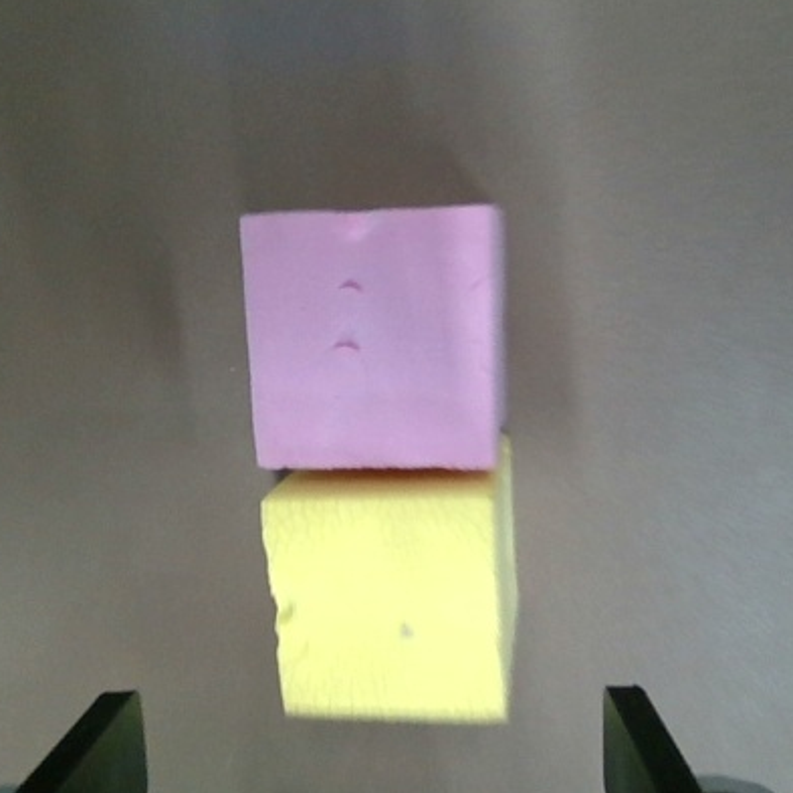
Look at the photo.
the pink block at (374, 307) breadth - 6 cm
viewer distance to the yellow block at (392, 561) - 19 cm
